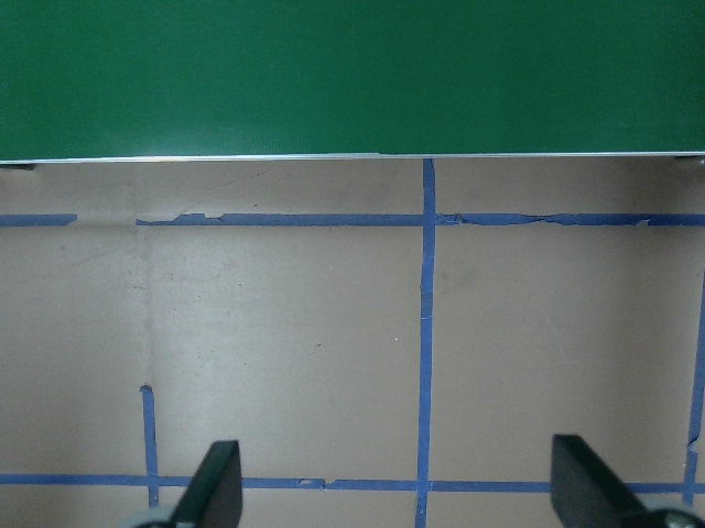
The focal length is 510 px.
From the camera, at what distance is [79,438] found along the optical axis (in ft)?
1.53

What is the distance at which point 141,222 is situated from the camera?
0.44 m

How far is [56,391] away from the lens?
1.509 feet

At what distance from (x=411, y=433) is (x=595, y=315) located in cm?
19.0

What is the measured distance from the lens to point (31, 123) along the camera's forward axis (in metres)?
0.36

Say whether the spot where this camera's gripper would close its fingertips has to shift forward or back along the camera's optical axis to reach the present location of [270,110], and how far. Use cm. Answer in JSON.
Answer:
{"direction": "forward", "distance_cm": 19.2}

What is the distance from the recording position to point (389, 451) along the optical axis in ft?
1.50

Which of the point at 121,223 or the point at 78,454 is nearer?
the point at 121,223

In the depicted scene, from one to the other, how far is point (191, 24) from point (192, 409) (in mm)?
316

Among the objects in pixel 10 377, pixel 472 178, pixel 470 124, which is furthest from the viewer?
pixel 10 377

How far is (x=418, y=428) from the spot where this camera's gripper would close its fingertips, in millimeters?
311

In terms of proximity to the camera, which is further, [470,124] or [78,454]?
[78,454]

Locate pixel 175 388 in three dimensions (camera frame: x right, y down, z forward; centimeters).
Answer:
(-16.0, 11.1, 45.7)

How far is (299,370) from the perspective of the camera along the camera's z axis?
17.77 inches

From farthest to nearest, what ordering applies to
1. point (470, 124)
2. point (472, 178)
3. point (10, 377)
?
point (10, 377), point (472, 178), point (470, 124)

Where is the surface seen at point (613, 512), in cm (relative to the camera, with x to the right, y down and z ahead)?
(5.6, 5.4, 11.0)

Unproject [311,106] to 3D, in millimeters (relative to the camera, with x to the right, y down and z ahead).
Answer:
(-30, -108, 351)

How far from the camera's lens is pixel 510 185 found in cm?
42.6

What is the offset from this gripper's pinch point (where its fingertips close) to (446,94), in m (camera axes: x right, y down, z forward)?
(0.050, -0.173, 0.187)

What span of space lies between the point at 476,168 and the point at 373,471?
28.1 cm

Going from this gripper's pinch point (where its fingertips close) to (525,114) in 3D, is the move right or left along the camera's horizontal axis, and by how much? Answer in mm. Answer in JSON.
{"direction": "right", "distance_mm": 104}

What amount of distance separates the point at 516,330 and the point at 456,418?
94 millimetres

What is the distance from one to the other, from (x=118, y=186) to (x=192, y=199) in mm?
64

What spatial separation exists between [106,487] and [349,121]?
39.8 cm

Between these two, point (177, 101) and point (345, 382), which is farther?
point (345, 382)

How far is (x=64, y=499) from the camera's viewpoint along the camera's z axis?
47.4 cm

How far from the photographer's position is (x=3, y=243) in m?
0.44
